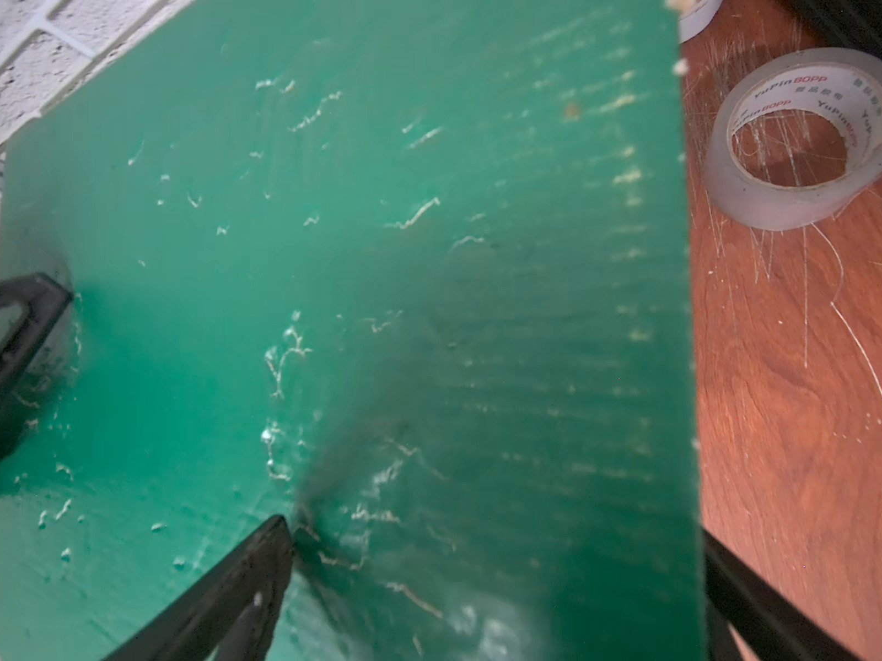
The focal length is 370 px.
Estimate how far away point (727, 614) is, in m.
0.065
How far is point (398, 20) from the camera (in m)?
0.084
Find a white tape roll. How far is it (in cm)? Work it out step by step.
Location: (837, 84)
Opposite edges: (752, 71), (851, 197)
Size in pixels = √((851 − 752)² + (197 − 71)²) = 160 px
Real size ≈ 9.9 cm
Distance from the camera = focal length × real size ÷ size in pixels = 370 × 9.9 ÷ 160 = 22.9 cm
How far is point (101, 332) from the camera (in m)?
0.138
